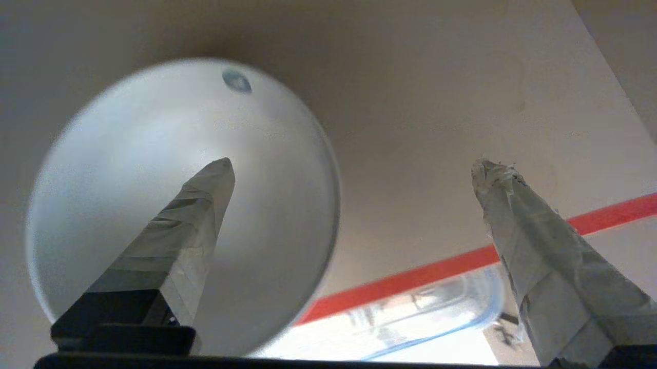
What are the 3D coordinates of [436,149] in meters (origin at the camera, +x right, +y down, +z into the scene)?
(0.059, -0.020, 0.182)

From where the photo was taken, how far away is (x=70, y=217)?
134mm

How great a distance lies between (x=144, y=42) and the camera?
21.6 cm

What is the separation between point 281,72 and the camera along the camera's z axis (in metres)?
0.205

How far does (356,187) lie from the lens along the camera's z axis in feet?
0.594

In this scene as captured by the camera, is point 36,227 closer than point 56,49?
Yes

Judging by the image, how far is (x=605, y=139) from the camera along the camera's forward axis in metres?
0.171

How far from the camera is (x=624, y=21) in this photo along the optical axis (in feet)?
0.526

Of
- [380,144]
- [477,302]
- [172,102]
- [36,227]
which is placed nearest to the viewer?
[36,227]

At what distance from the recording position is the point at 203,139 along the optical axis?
175mm

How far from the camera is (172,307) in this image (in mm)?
76

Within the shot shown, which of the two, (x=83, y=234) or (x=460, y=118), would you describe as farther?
(x=460, y=118)

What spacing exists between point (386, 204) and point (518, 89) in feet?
0.327

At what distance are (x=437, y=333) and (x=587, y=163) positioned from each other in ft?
0.750

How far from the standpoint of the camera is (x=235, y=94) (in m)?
0.153

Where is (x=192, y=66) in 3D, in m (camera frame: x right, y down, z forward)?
(-0.059, -0.052, 0.142)

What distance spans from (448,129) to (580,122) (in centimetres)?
6.8

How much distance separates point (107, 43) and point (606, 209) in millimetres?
308

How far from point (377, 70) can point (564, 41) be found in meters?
0.107

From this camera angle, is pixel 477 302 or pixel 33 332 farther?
pixel 477 302

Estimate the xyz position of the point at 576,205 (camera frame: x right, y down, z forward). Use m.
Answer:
(0.124, 0.010, 0.165)

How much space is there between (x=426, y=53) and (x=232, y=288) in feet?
0.567

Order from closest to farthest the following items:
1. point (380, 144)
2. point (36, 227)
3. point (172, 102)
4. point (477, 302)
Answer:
point (36, 227)
point (172, 102)
point (380, 144)
point (477, 302)
